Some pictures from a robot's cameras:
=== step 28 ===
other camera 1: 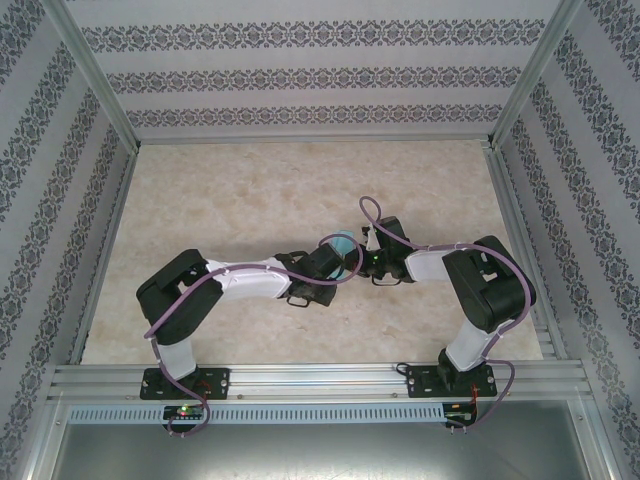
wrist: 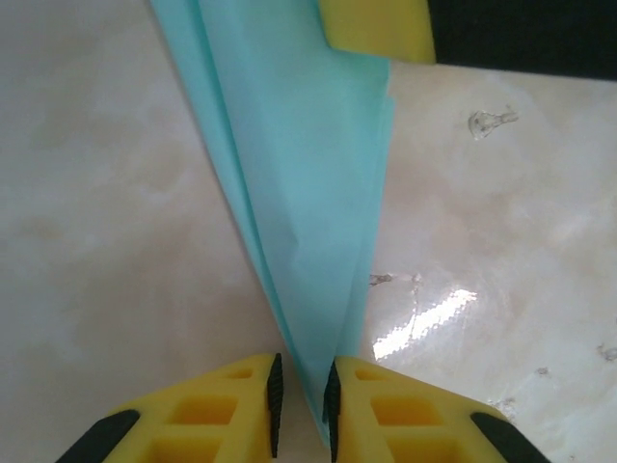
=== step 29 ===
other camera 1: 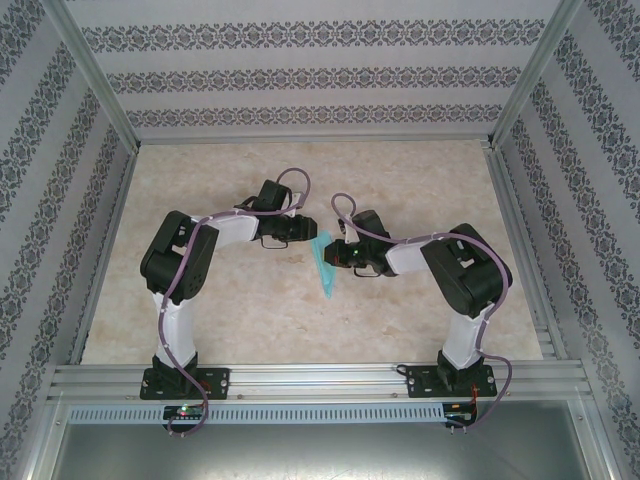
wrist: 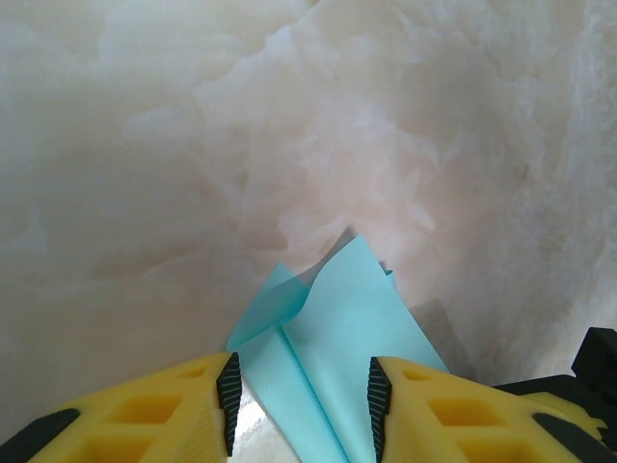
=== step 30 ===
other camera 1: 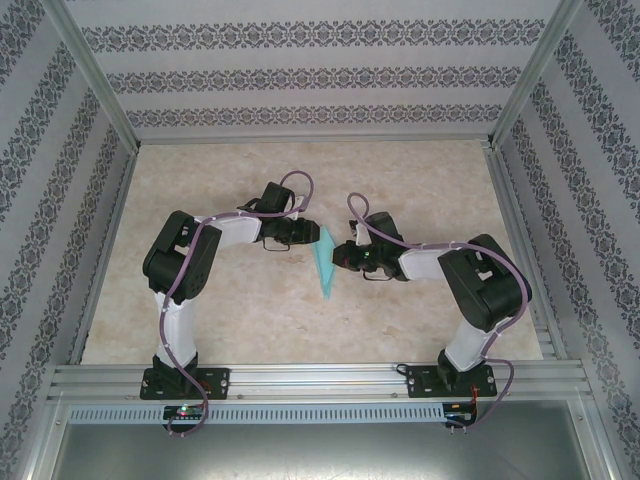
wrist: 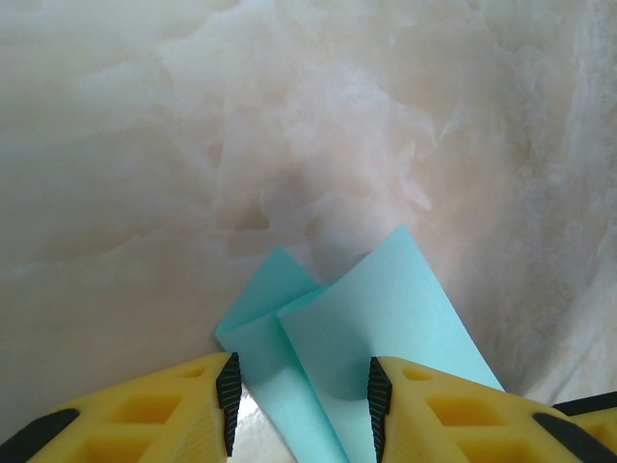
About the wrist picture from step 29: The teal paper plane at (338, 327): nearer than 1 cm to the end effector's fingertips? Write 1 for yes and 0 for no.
0

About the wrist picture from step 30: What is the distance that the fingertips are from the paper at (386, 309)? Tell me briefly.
Looks like 4.4 cm.

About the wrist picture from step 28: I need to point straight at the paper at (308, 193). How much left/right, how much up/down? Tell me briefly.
Move 0.1 cm to the right and 4.1 cm up.

